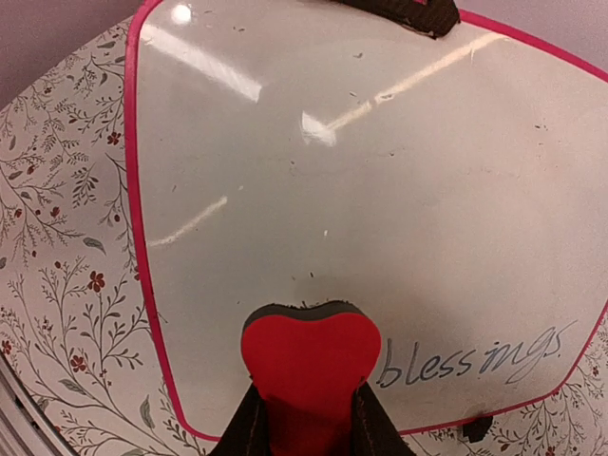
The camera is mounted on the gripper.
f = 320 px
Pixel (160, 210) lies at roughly 5 inches from the camera.
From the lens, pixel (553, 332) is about 7 inches away.
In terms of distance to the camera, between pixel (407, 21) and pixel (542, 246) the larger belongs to pixel (542, 246).
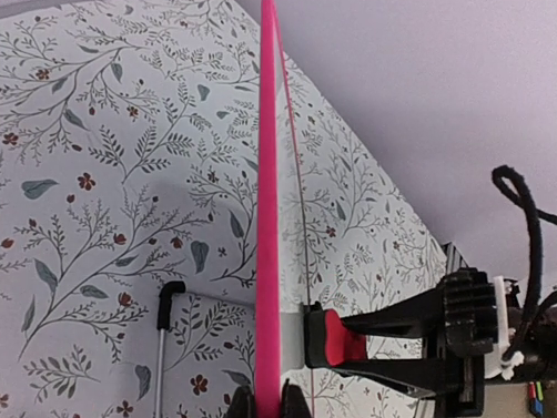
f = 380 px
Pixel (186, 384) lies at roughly 11 inches from the camera.
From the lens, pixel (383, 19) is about 24 inches away.
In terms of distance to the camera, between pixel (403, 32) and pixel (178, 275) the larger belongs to pixel (403, 32).
